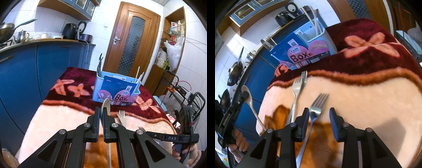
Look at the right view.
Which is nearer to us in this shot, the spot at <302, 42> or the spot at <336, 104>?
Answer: spot at <336, 104>
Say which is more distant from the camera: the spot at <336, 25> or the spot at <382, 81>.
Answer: spot at <336, 25>
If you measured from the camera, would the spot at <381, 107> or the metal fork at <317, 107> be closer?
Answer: spot at <381, 107>
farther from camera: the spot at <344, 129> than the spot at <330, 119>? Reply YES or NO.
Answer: NO
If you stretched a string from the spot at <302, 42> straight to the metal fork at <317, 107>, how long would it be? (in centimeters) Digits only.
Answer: 15.5
